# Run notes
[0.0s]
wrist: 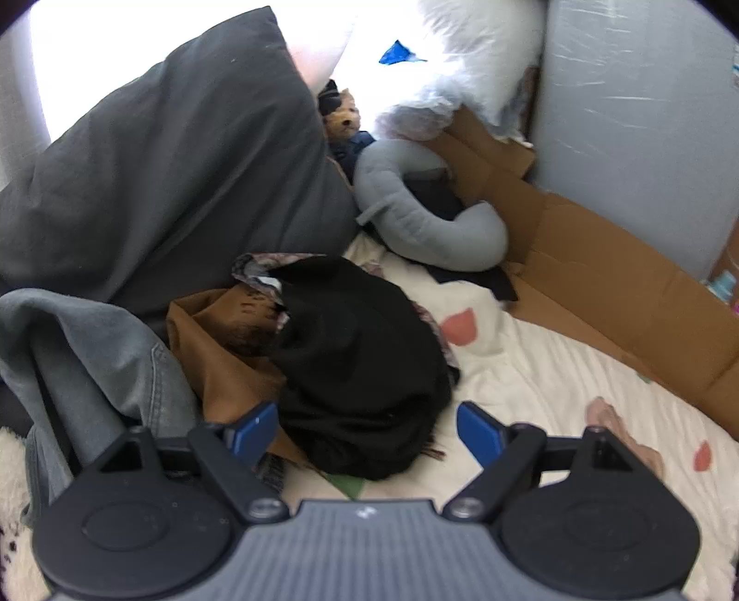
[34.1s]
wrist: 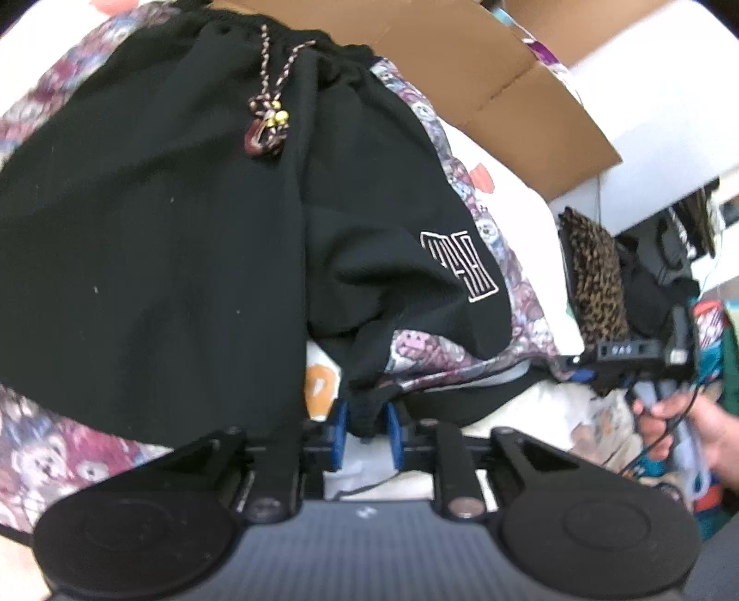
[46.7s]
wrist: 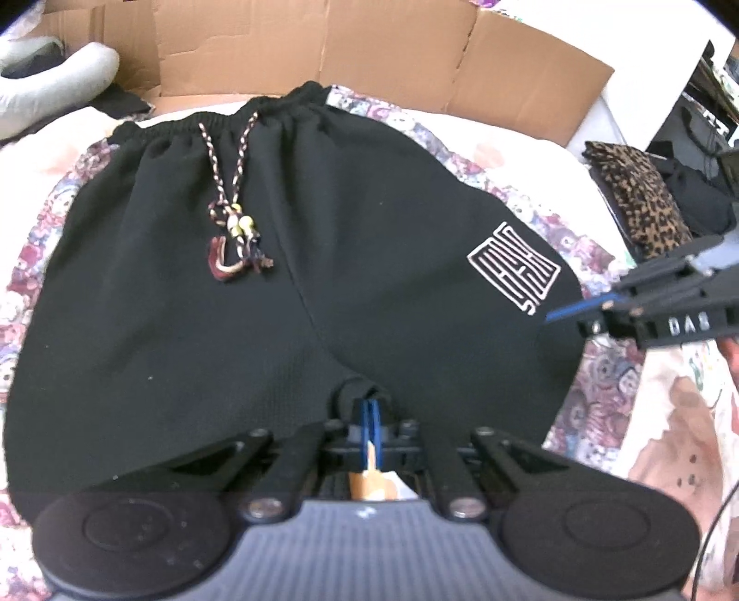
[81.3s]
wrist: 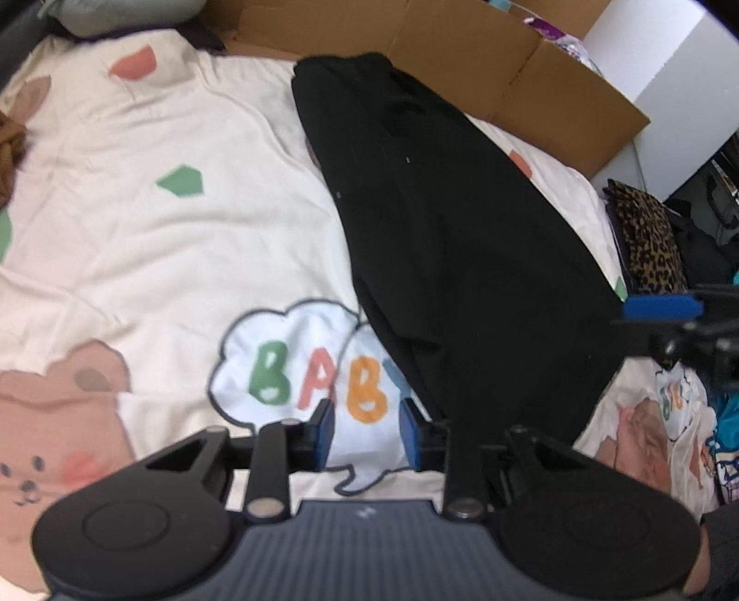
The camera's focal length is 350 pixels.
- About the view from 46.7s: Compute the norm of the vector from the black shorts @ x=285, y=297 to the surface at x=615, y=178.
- I get 0.512 m.
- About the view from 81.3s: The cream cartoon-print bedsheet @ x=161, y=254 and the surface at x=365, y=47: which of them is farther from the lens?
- It's the surface at x=365, y=47.
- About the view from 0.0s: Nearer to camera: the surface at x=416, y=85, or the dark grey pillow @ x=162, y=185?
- The dark grey pillow @ x=162, y=185 sits closer.
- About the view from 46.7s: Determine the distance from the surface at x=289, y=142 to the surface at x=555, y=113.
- The distance is about 0.403 m.
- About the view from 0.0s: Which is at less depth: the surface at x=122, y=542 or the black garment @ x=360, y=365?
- the surface at x=122, y=542
